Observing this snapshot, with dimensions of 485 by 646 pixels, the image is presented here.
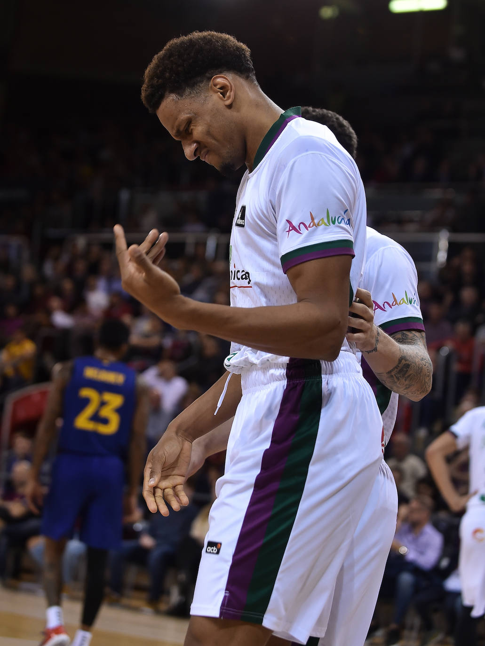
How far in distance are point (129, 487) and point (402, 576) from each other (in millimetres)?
3201

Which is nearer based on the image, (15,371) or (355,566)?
(355,566)

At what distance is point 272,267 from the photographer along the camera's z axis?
2.28 m

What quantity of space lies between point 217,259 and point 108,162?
7.96 meters

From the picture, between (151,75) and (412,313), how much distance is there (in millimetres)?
1151

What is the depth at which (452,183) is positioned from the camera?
16.9 metres

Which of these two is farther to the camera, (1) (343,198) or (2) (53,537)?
(2) (53,537)

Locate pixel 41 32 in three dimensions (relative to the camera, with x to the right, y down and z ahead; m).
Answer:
(-5.63, -8.13, 23.23)

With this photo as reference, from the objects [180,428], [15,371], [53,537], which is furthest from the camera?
[15,371]

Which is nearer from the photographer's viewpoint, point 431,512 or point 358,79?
point 431,512

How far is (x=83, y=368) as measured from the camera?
6.20m

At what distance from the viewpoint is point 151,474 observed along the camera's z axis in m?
2.51

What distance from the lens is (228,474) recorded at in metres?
2.29

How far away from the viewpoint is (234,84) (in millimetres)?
2352

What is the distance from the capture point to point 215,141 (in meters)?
2.36

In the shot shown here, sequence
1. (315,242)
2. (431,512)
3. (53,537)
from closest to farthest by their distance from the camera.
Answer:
1. (315,242)
2. (53,537)
3. (431,512)

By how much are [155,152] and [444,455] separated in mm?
16344

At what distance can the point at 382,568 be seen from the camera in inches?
97.0

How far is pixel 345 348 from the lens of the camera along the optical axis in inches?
94.0

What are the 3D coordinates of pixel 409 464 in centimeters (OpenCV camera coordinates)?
(184, 156, 916)

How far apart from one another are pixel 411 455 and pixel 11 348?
6.81 meters

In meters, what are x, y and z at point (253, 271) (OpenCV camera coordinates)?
(0.03, -0.14, 2.32)

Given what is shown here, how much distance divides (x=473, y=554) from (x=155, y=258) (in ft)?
14.1
